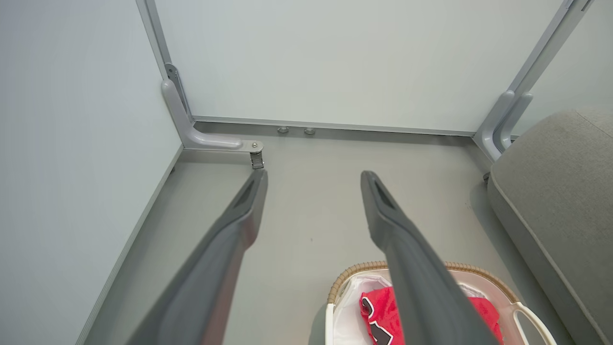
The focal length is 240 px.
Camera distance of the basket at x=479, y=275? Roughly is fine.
About 37 cm
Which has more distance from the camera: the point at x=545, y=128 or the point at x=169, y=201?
The point at x=169, y=201
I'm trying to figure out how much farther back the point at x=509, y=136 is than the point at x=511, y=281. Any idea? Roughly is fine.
About 26 cm
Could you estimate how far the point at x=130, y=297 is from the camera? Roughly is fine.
About 43 cm
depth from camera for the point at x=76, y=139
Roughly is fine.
About 30 cm
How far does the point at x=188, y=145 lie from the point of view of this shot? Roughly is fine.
About 61 cm
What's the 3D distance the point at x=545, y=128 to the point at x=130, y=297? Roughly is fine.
About 89 cm
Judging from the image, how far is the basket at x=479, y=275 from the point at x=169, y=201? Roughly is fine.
About 67 cm
